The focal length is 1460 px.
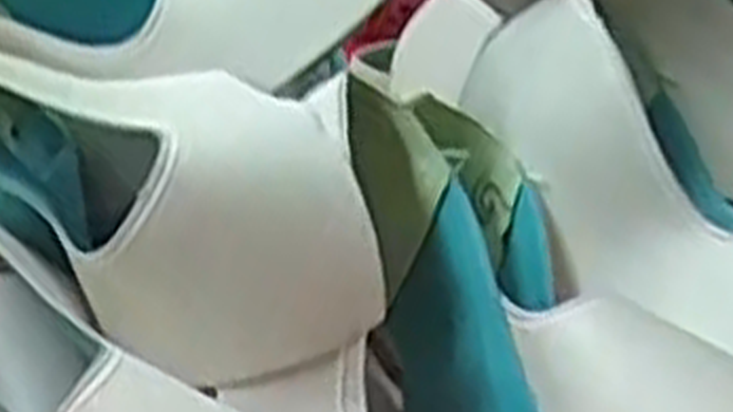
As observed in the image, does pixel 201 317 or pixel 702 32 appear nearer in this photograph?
pixel 201 317

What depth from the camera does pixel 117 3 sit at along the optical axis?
70.3 centimetres

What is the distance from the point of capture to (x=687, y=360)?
528mm

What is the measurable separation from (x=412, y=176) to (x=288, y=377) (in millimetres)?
97

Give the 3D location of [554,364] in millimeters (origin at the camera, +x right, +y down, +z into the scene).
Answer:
(69, 58, 538)

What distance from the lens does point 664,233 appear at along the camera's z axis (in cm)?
61.0

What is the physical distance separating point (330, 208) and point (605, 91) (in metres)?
0.151

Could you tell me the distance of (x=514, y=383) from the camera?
538 mm

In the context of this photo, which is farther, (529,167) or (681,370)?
(529,167)

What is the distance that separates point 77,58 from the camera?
64.7cm

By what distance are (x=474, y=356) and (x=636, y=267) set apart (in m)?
0.101

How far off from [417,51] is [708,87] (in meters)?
0.241

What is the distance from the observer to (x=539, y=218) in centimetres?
63.6

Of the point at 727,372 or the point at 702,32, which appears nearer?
the point at 727,372

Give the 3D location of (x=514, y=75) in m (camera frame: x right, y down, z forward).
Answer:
(0.067, -0.059, 0.663)

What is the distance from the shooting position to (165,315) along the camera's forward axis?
0.549 m

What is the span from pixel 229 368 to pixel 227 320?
1.8 centimetres

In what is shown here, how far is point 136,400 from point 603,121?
0.241 metres

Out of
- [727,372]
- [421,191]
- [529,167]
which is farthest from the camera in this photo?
[529,167]

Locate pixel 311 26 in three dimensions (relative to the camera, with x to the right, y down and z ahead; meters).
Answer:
(-0.025, -0.081, 0.662)

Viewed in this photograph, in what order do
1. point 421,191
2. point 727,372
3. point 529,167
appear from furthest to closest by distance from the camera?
1. point 529,167
2. point 421,191
3. point 727,372

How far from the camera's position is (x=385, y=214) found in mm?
583

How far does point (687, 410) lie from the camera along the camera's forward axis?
1.714 feet
